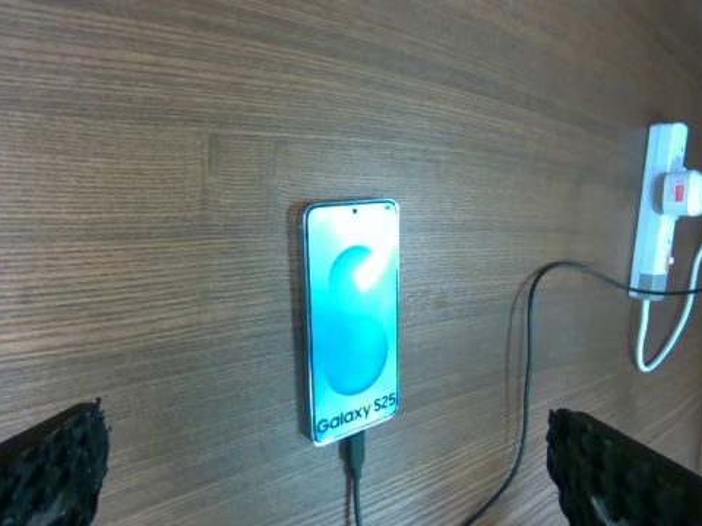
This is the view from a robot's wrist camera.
(1) Can you tell how far the point at [304, 85] is from the camera? Answer in a sentence.
Solution: I'd estimate 25.7 centimetres.
(2) Checking: how far is the point at [88, 46] from my camera right now? Answer in a sentence.
Solution: That's 19.1 centimetres.
(3) The point at [375, 323]: how much farther than the point at [185, 307]? Tell me briefly.
Solution: 6.9 centimetres.
(4) Could you tell me how far apart the point at [88, 46] and the point at [342, 425] really are? Tell me briefly.
Solution: ~24.0 centimetres
(5) How far from the point at [304, 85] is the point at [512, 124]? Answer in a sentence.
Solution: The distance is about 19.8 centimetres.
